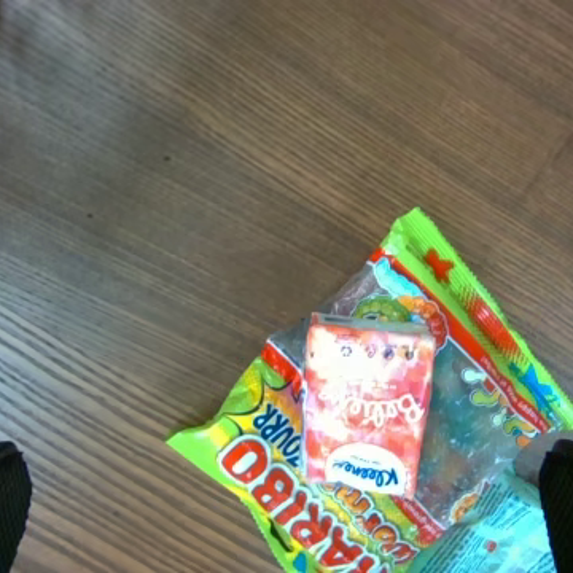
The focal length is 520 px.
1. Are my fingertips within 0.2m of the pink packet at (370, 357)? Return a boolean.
true
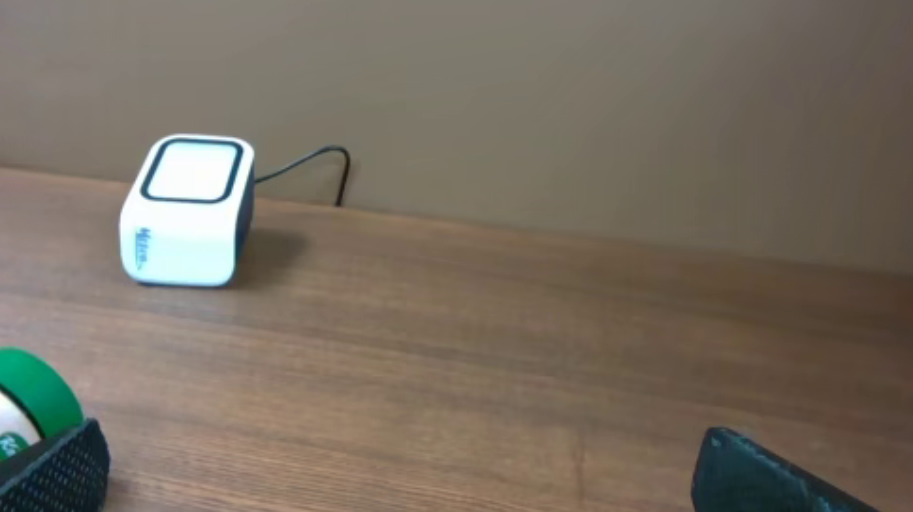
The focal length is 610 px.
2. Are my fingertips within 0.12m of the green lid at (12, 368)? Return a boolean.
false
